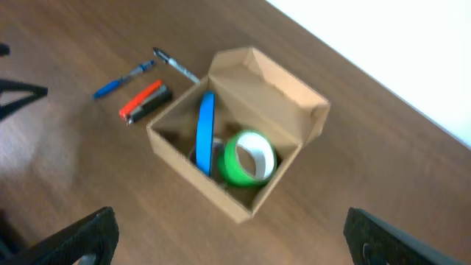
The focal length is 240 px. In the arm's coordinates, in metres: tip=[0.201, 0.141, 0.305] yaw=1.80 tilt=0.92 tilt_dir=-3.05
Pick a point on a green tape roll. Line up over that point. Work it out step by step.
Green tape roll: at (249, 140)
Going straight down, the gripper lands at: (196, 245)
Gap right in the picture ≈ 0.075 m
Gap up in the picture ≈ 0.167 m
Picture right, in the arm's axes = (cos(yaw), sin(yaw)) = (cos(1.80), sin(1.80)) = (-0.227, 0.974)
Picture up, in the arm's axes = (-sin(yaw), cos(yaw)) = (-0.974, -0.227)
Move = gap right × picture right + gap up × picture up = 0.075 × (-0.227, 0.974) + 0.167 × (-0.974, -0.227) = (-0.180, 0.035) m
New position = tip + move = (0.201, 0.141) + (-0.180, 0.035) = (0.021, 0.176) m
Distance to move = √((-0.180)² + 0.035²) = 0.183 m
Lined up already (within 0.02 m)? 0.183 ≥ 0.02, so no
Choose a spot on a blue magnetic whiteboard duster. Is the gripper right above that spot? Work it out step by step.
Blue magnetic whiteboard duster: at (204, 128)
Going straight down, the gripper lands at: (196, 245)
Gap right in the picture ≈ -0.004 m
Gap up in the picture ≈ 0.162 m
Picture right, in the arm's axes = (cos(yaw), sin(yaw)) = (cos(1.80), sin(1.80)) = (-0.227, 0.974)
Picture up, in the arm's axes = (-sin(yaw), cos(yaw)) = (-0.974, -0.227)
Move = gap right × picture right + gap up × picture up = -0.004 × (-0.227, 0.974) + 0.162 × (-0.974, -0.227) = (-0.157, -0.041) m
New position = tip + move = (0.201, 0.141) + (-0.157, -0.041) = (0.044, 0.100) m
Distance to move = √((-0.157)² + (-0.041)²) = 0.162 m
Lined up (within 0.02 m)? 0.162 ≥ 0.02, so no
